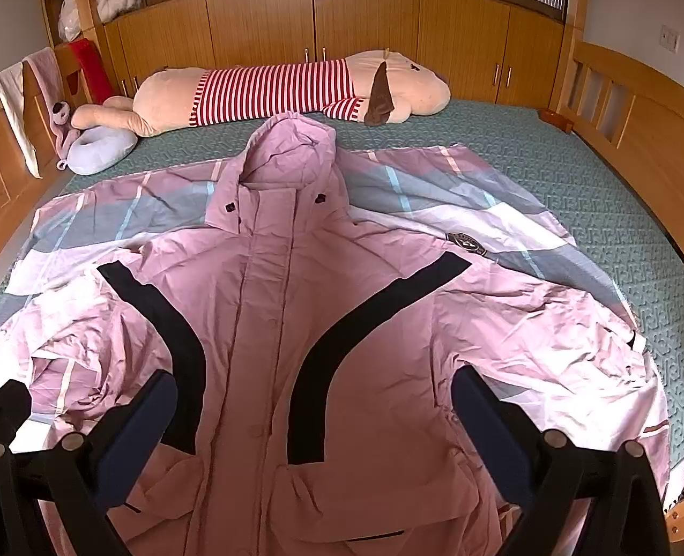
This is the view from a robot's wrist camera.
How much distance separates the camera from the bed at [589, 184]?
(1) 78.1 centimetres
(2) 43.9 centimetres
(1) 78.1 centimetres
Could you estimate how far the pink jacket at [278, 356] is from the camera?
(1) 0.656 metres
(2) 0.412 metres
(2) 0.412 metres
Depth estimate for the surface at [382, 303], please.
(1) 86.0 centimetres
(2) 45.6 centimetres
(2) 45.6 centimetres
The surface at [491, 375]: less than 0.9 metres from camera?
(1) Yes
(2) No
(1) Yes
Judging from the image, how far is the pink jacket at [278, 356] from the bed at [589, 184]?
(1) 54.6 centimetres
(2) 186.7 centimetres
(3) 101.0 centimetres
(3) 101.0 centimetres
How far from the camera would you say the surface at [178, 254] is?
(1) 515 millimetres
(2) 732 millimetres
(1) 515 millimetres
